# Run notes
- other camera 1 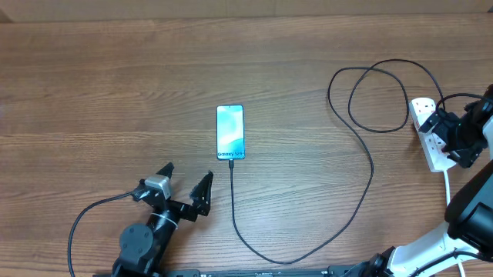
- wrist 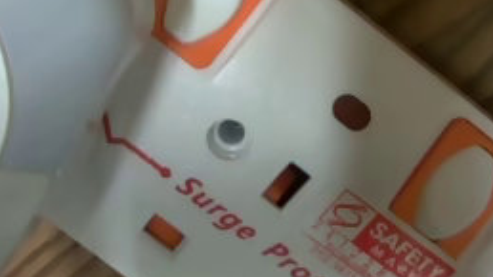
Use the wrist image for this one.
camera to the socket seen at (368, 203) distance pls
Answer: 10.7 centimeters
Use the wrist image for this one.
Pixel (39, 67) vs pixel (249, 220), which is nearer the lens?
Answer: Pixel (39, 67)
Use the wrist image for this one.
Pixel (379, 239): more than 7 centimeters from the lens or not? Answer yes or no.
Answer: Yes
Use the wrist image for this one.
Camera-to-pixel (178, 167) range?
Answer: 10.8 centimeters
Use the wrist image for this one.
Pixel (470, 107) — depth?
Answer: 10.7 centimeters
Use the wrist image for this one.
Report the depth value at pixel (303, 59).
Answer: 10.2 centimeters
